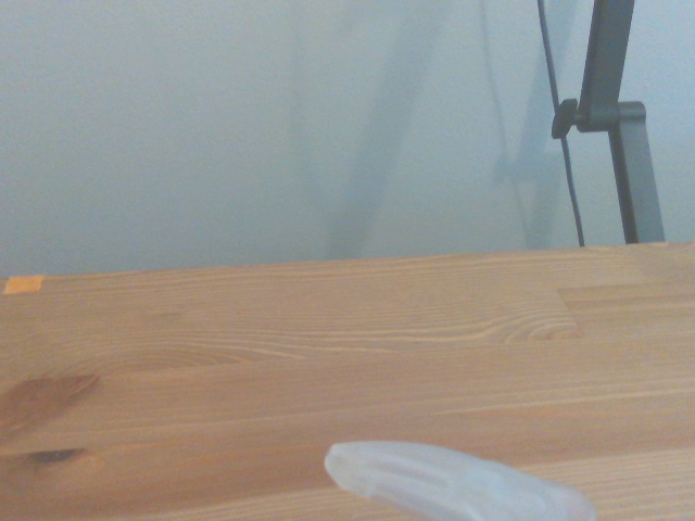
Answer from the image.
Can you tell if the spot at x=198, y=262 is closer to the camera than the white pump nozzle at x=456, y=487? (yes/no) No
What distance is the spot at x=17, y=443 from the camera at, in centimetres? Approximately 32.2cm
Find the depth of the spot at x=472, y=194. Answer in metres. Approximately 0.798m
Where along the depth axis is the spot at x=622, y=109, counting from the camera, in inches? Approximately 22.4in
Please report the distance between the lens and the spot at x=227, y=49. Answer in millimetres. Approximately 654mm
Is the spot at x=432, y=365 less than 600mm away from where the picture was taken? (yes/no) Yes
